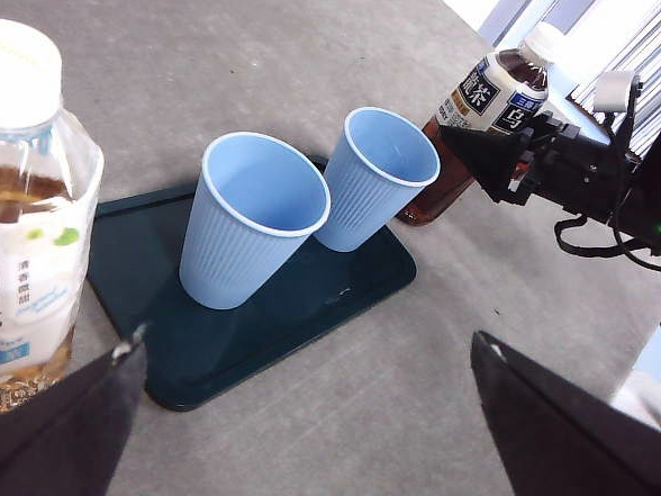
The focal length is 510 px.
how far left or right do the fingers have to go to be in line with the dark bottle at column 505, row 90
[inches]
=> right: 6
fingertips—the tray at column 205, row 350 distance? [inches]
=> 10
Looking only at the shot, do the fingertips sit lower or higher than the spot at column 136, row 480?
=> higher
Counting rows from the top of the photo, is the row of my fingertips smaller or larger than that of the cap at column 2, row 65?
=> larger
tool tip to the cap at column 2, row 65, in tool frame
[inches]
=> left: 3, up: 2 and forward: 2
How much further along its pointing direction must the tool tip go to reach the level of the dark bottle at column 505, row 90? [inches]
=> 13
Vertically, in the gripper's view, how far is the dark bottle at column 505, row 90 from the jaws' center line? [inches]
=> up: 1
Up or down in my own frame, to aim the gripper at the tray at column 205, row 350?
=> down
